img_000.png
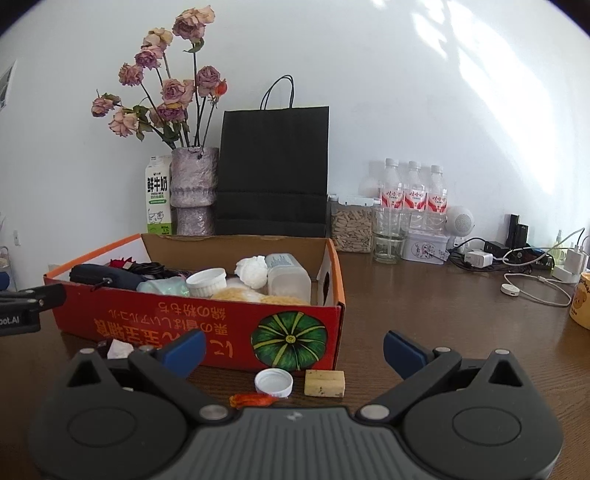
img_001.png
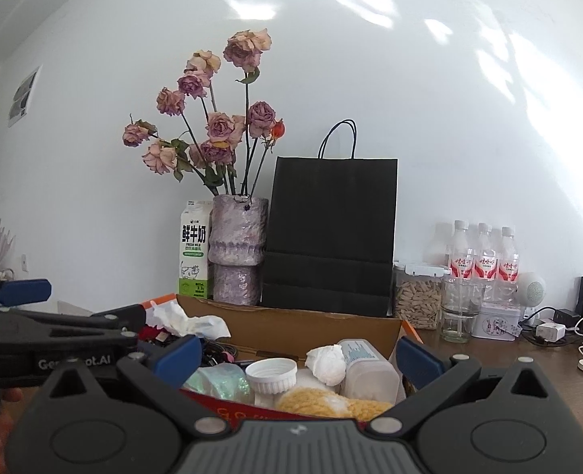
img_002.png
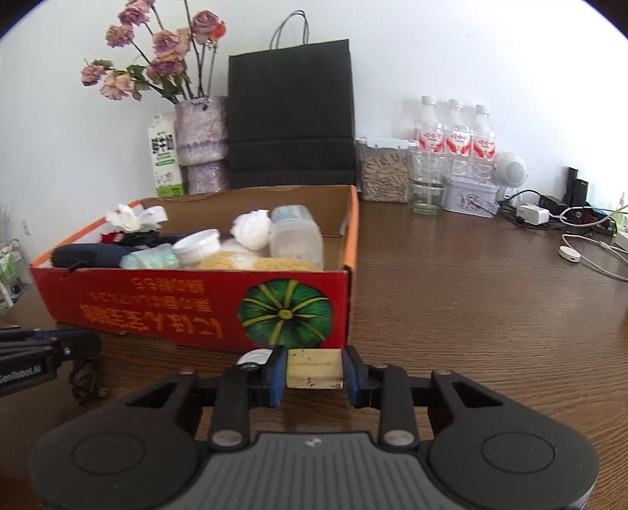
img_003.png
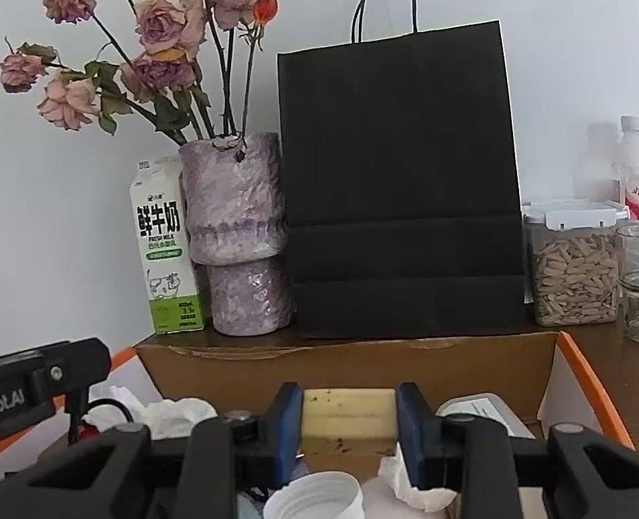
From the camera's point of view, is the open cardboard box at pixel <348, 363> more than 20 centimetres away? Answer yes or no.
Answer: Yes.
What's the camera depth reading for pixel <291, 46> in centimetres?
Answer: Approx. 61.2 centimetres.
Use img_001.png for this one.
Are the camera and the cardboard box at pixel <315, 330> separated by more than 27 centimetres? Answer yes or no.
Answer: Yes.
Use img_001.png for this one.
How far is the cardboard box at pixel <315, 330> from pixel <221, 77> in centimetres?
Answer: Approx. 73.0 centimetres.
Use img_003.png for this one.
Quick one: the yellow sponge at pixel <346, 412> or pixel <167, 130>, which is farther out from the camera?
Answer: Pixel <167, 130>.
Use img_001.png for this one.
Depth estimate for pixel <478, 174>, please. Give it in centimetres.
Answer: Approx. 58.9 centimetres.
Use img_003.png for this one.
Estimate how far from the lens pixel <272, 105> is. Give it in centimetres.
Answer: Approx. 63.5 centimetres.
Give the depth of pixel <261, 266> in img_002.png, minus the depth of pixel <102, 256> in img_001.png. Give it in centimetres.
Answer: -67.6 centimetres.
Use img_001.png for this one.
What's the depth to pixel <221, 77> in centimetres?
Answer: Approx. 75.4 centimetres.
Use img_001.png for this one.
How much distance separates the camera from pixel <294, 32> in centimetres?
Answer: Approx. 69.8 centimetres.
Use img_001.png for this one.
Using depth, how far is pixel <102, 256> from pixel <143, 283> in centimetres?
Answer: Approx. 21.8 centimetres.
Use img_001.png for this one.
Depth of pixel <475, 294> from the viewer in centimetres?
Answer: Approx. 48.1 centimetres.
